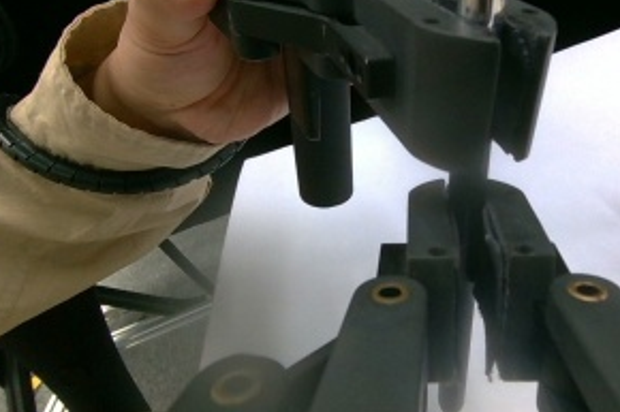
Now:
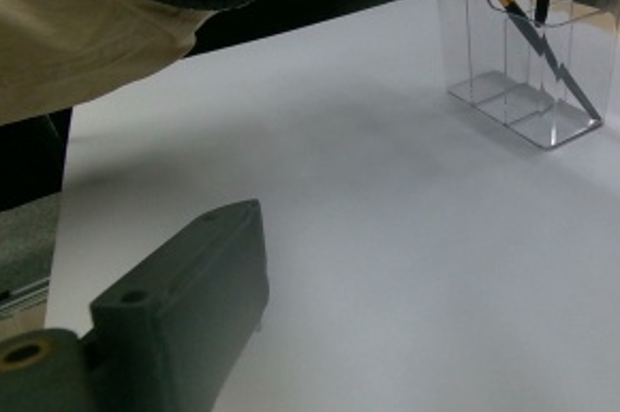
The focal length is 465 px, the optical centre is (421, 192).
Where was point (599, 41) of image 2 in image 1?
out of view
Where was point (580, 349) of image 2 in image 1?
out of view
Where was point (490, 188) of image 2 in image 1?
out of view
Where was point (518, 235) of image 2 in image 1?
out of view
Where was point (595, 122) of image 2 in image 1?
out of view
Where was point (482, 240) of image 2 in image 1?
out of view
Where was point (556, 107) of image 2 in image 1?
out of view
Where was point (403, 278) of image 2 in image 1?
out of view
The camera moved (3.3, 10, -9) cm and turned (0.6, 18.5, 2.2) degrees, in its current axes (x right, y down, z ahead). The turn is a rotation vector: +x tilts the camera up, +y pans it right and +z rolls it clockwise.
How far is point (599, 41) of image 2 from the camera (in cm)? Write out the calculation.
In image 1: out of view, so can't triangulate
Depth by eye ≈ 28.3 cm
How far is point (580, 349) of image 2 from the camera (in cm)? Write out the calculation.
In image 1: out of view, so can't triangulate
Depth by eye ≈ 19.5 cm
